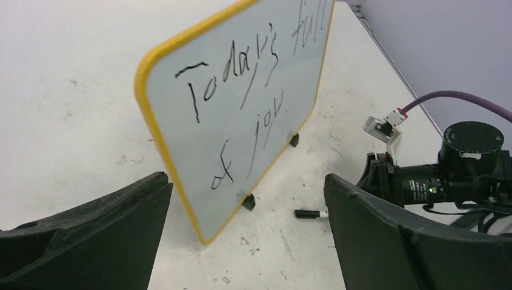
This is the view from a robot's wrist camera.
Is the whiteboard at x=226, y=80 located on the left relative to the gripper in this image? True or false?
True

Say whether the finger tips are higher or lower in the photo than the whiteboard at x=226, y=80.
Lower

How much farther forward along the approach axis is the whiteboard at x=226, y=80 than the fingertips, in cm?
11.4cm

